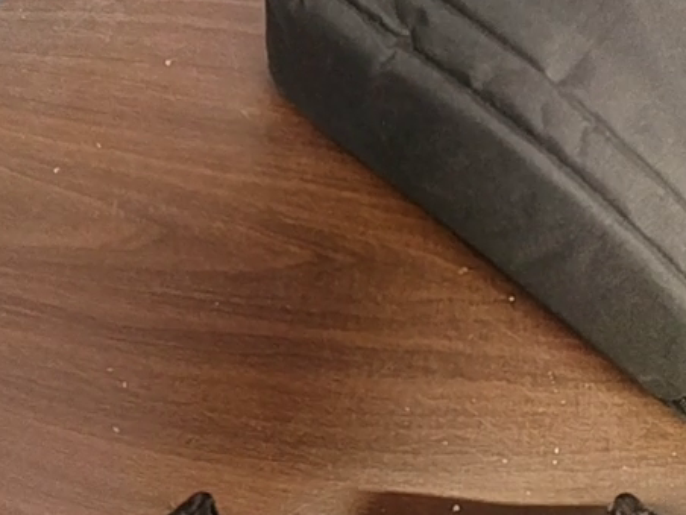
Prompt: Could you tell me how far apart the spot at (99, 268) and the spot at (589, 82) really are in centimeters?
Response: 21.9 centimeters

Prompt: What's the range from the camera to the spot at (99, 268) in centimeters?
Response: 22.4 centimeters

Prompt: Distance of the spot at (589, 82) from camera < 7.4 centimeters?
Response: no

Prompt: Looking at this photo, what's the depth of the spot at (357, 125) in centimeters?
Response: 20.7 centimeters

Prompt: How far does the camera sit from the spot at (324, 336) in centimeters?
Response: 22.8 centimeters

